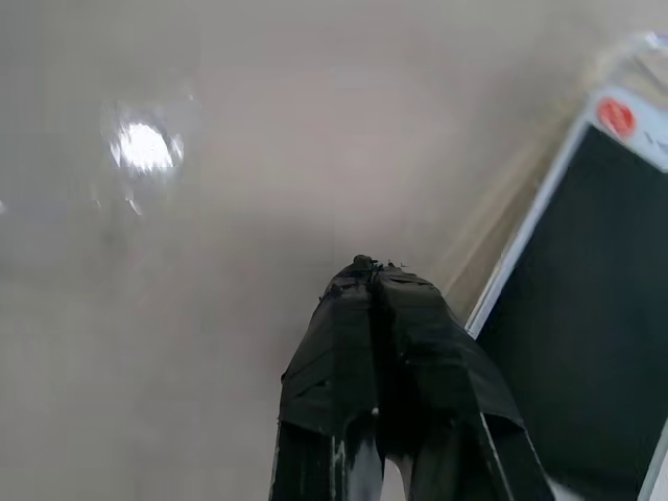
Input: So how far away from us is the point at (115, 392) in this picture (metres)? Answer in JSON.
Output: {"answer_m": 0.090}
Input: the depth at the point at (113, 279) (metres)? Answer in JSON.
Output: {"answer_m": 0.094}
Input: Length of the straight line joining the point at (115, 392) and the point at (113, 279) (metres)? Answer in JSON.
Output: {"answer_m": 0.025}
